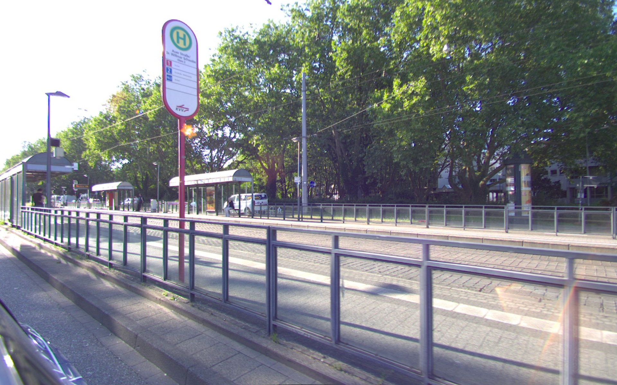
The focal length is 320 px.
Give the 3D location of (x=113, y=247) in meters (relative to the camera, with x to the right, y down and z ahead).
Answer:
(-5.00, 1.43, 8.42)

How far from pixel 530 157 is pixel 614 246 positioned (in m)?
15.9

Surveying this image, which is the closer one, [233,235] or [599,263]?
[599,263]

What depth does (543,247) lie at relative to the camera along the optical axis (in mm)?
8585

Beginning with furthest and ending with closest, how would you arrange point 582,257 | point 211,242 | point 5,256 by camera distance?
1. point 211,242
2. point 5,256
3. point 582,257

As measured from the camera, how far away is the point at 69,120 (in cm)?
7421

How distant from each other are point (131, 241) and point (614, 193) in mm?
62885

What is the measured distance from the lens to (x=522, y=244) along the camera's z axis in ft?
29.3

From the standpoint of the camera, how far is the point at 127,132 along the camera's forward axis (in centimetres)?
4534

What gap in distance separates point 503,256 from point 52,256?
36.6 ft

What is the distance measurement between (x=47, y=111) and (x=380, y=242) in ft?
37.3

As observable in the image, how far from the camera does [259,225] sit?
16.4 meters

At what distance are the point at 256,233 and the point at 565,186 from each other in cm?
5891

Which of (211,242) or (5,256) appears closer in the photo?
(5,256)

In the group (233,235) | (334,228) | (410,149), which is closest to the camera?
(334,228)

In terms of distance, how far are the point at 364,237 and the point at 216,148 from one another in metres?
31.9

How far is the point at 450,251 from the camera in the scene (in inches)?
362

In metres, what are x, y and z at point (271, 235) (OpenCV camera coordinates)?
(-1.38, 1.82, 13.69)

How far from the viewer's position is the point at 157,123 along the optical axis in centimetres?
3969

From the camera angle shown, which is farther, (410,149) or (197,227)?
(410,149)

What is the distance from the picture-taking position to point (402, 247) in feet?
32.7

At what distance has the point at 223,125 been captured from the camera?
35358mm

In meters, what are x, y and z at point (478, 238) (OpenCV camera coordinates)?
(5.26, 1.38, 9.65)
